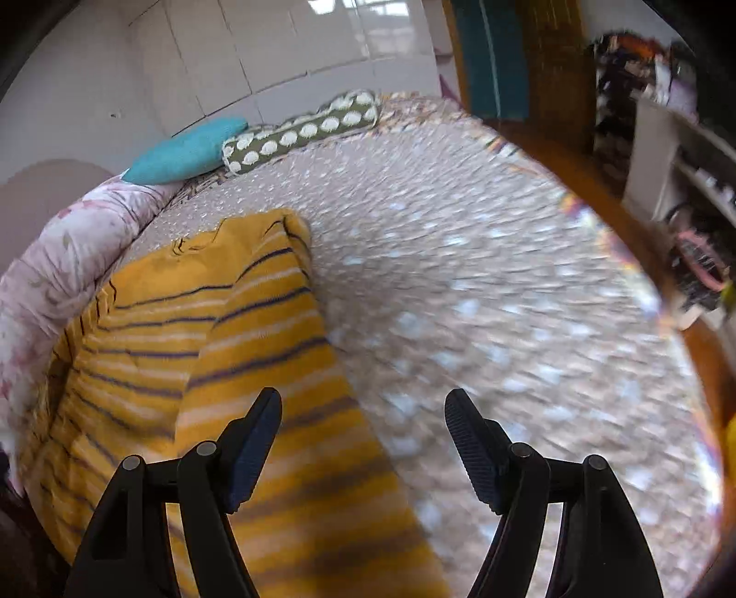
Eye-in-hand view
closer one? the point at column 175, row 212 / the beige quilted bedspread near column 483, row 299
The beige quilted bedspread near column 483, row 299
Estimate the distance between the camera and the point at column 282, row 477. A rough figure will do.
Roughly 11cm
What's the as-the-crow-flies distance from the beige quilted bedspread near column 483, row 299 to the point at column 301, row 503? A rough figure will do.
Roughly 16cm
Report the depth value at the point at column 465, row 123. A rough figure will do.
Roughly 51cm
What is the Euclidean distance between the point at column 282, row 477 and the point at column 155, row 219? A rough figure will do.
Roughly 88cm
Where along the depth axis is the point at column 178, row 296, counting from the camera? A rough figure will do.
Roughly 27cm
